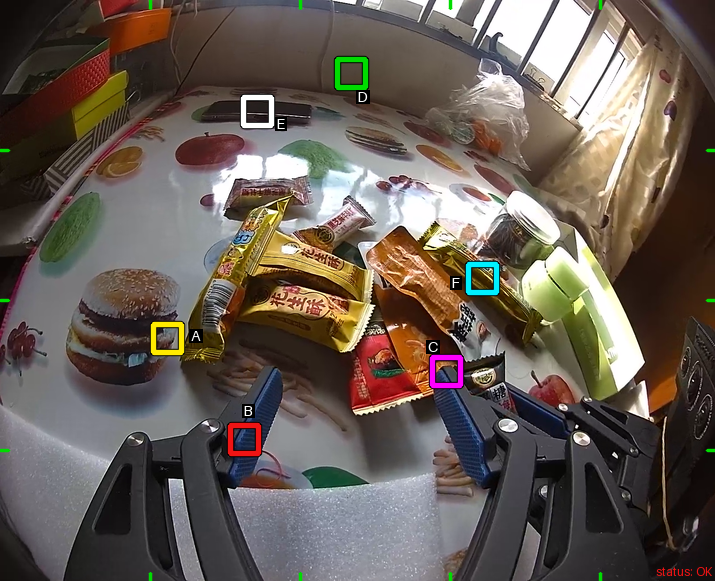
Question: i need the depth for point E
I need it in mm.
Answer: 307

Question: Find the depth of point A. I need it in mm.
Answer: 135

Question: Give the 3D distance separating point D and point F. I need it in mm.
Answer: 531

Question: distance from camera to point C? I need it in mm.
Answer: 109

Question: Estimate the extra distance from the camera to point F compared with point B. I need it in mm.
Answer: 134

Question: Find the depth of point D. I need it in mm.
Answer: 438

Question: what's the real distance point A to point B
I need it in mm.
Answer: 102

